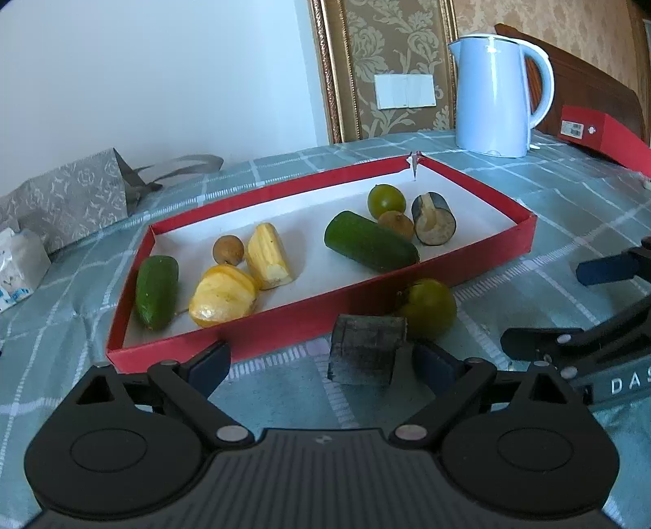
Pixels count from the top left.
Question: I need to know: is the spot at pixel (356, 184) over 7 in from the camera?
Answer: yes

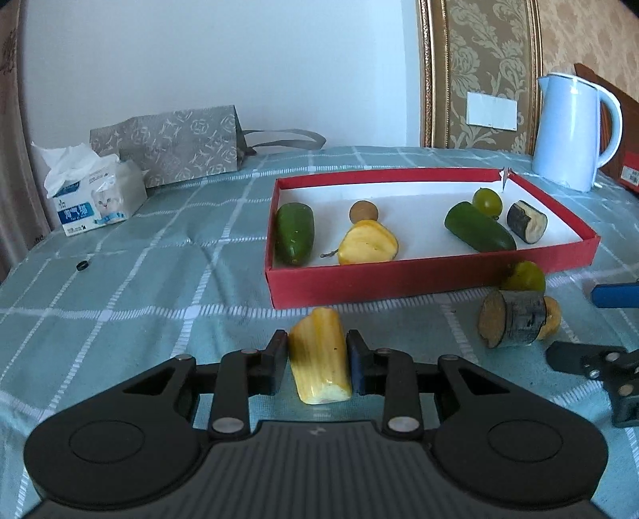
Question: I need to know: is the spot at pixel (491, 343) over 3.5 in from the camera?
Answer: yes

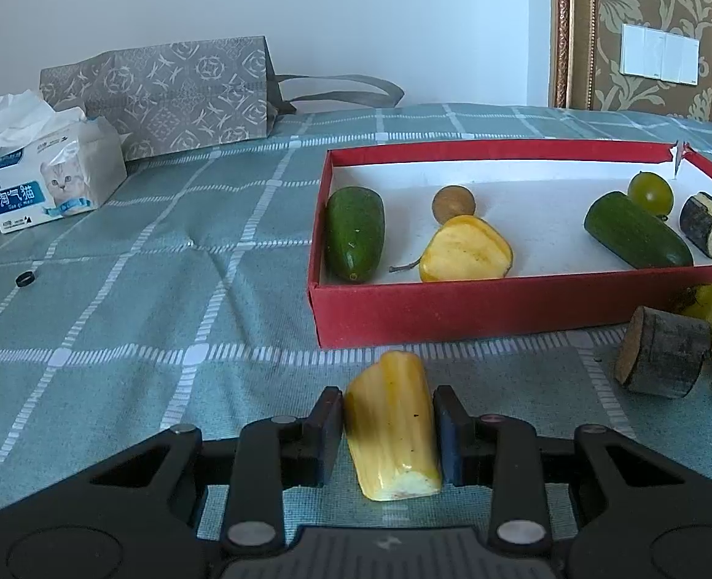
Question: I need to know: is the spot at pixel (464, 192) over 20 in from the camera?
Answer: no

